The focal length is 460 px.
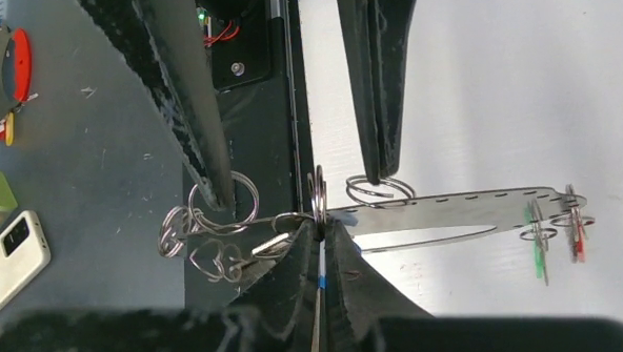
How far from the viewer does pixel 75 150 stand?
568mm

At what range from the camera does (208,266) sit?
0.448 meters

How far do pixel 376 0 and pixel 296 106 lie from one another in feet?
1.116

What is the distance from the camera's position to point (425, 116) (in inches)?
14.88

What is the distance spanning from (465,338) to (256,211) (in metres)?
0.398

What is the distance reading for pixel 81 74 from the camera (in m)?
0.587

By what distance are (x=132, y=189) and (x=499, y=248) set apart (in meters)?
0.387

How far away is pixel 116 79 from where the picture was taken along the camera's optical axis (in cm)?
55.6

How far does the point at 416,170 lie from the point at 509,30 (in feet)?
0.442

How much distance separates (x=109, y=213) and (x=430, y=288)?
36.7 centimetres

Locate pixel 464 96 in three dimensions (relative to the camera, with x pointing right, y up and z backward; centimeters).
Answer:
(12.5, 6.5, -36.6)

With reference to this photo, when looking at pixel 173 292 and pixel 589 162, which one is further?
pixel 173 292

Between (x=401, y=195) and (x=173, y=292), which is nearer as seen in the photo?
(x=401, y=195)

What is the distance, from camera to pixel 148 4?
0.095 metres

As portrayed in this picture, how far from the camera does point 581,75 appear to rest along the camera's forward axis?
1.082ft

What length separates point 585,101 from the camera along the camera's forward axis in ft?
1.068

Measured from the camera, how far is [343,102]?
415 millimetres

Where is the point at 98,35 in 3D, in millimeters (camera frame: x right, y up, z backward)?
(-272, 180, -586)

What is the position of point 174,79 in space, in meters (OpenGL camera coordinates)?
(-0.031, 0.022, -0.105)

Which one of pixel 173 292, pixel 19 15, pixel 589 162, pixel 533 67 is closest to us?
pixel 589 162

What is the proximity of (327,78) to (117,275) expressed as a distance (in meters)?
0.313

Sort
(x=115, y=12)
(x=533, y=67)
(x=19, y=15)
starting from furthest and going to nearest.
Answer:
(x=19, y=15)
(x=533, y=67)
(x=115, y=12)
